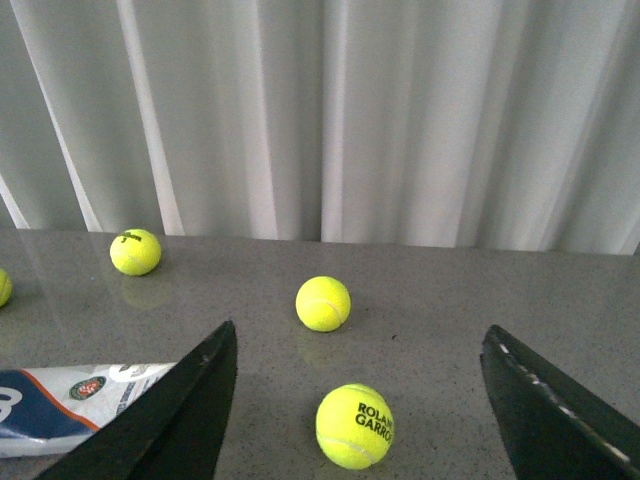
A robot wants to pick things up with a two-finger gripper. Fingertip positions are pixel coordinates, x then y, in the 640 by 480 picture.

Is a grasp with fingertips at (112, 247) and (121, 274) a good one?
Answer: No

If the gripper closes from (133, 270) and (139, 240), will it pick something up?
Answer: Yes

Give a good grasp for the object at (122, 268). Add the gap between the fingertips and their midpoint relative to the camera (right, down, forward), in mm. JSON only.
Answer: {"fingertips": [[105, 259], [165, 248]], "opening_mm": 85, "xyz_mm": [-273, 14, 589]}

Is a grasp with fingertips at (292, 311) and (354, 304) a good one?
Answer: Yes

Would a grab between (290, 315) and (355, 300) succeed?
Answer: Yes

